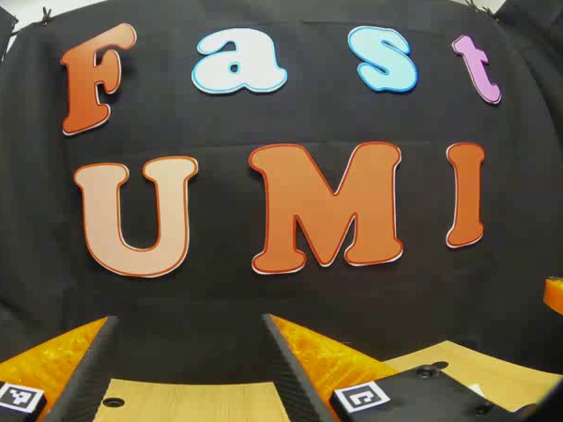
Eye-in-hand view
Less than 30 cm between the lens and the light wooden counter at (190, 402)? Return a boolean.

False

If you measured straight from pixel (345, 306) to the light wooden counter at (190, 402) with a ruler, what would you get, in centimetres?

Looks like 48.7 cm.

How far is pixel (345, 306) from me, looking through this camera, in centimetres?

Close to 66.5 cm.

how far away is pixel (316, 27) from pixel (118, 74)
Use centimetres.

Around 51.3 cm, point to point.

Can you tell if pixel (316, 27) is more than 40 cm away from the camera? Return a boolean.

True

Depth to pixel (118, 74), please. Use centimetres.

It's roughly 58.4 cm from the lens.

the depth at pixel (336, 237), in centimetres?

Pixel (336, 237) sits about 63.8 cm away.

